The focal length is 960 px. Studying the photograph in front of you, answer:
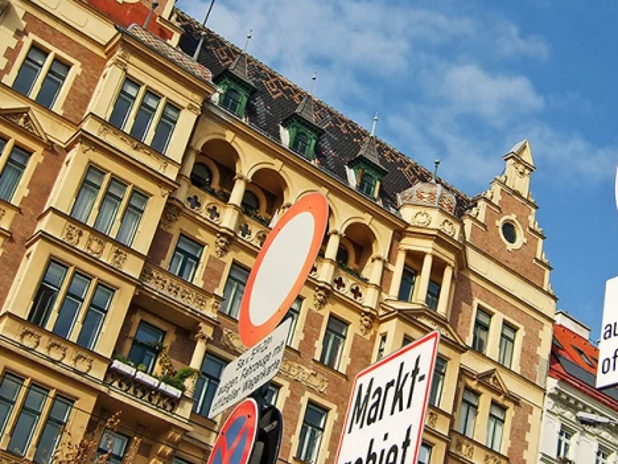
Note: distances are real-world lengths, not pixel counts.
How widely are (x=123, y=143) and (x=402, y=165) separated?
13.9m

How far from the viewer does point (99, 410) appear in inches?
944

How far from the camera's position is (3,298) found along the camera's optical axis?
940 inches

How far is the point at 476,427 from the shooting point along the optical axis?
1204 inches

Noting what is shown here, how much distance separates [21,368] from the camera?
22.8 m

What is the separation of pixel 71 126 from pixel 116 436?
8317 millimetres

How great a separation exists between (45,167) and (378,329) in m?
11.1

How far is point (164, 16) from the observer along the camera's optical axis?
29838 mm

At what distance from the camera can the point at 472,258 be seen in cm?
3288

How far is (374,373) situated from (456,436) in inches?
989

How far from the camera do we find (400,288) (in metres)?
31.0

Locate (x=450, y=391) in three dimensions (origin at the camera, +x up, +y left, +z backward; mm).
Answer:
(-4935, -4385, -29553)

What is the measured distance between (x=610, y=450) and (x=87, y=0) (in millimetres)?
23268

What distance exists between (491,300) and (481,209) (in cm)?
350

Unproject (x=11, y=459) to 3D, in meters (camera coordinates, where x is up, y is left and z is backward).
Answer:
(-5.03, 6.59, -21.87)

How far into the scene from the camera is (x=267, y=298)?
750 cm

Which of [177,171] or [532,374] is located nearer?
[177,171]

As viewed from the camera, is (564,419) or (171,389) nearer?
(171,389)

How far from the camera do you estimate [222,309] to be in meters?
27.6

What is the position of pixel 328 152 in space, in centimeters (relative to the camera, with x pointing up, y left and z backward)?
(276, -67, -3343)
